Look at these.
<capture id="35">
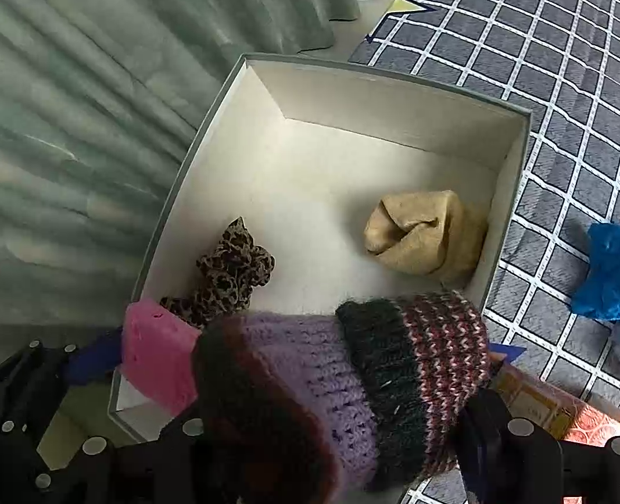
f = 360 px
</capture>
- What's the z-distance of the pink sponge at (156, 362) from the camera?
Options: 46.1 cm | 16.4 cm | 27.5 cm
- 16.4 cm
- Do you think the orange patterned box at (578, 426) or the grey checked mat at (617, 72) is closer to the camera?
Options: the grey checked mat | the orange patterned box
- the orange patterned box
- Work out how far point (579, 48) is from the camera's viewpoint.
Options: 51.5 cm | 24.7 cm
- 24.7 cm
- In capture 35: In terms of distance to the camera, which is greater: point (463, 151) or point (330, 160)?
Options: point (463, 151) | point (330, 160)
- point (330, 160)
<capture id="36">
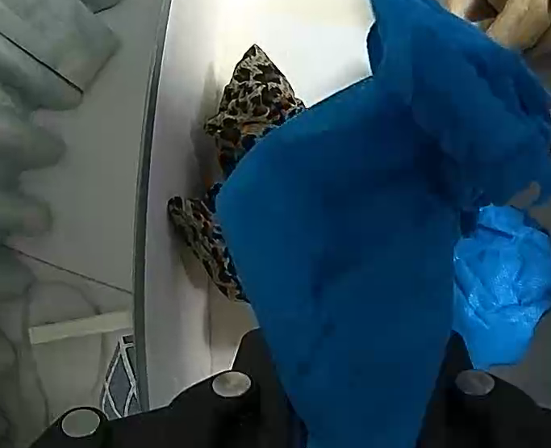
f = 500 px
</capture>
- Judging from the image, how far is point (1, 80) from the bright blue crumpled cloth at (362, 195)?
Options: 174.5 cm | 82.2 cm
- 82.2 cm
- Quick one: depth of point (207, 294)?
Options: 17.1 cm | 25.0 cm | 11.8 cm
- 25.0 cm
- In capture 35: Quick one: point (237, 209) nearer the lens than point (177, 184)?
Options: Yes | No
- No
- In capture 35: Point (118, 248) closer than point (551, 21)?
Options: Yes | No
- No
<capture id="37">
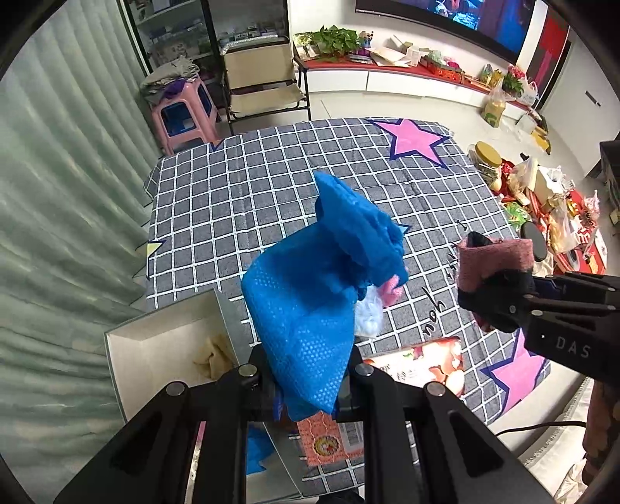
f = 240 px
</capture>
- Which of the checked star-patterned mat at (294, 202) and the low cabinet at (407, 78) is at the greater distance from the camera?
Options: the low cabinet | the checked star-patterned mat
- the low cabinet
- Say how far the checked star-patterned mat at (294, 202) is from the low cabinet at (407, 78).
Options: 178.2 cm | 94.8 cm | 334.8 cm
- 178.2 cm
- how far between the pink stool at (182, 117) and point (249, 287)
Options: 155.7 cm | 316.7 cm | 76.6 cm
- 155.7 cm
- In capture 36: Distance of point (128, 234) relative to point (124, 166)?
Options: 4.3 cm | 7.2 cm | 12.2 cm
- 12.2 cm
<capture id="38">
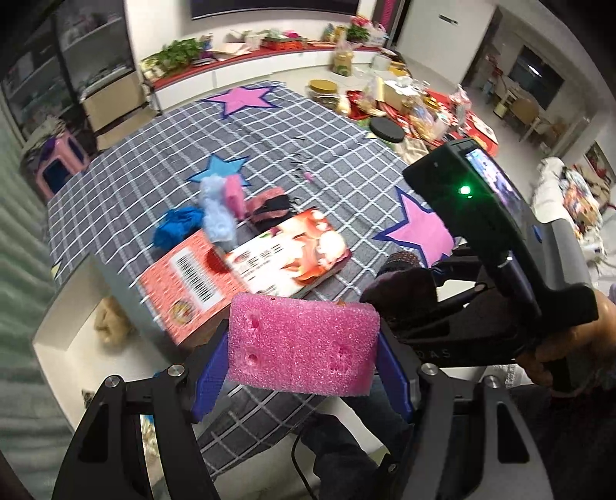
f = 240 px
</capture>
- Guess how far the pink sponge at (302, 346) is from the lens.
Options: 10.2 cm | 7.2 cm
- 10.2 cm
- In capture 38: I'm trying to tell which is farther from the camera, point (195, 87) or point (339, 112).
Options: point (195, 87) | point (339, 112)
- point (195, 87)
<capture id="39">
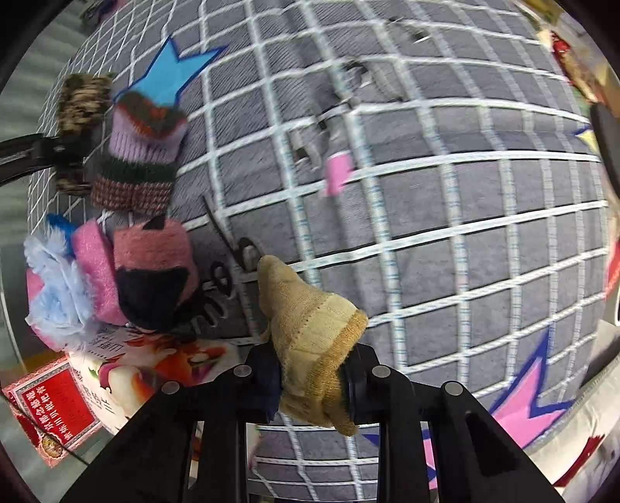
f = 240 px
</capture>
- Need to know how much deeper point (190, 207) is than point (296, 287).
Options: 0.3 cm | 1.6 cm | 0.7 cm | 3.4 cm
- 3.4 cm
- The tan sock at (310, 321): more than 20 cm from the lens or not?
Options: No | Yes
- No
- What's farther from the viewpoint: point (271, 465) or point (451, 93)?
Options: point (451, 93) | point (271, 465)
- point (271, 465)
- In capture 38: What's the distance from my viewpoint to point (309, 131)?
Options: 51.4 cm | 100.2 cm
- 51.4 cm
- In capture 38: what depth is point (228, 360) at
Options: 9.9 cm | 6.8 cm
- 9.9 cm
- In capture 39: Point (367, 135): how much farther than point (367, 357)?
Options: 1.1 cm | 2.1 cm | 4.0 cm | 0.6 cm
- 2.1 cm
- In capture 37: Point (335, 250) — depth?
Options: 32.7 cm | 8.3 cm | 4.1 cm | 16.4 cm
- 8.3 cm
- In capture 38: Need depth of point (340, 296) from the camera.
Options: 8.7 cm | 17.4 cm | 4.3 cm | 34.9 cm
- 34.9 cm
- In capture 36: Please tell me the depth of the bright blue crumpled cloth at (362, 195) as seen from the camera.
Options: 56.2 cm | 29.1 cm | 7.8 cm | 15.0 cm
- 7.8 cm
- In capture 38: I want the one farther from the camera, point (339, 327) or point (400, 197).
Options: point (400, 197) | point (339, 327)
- point (400, 197)
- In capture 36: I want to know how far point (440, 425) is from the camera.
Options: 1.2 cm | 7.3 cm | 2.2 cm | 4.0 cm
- 7.3 cm
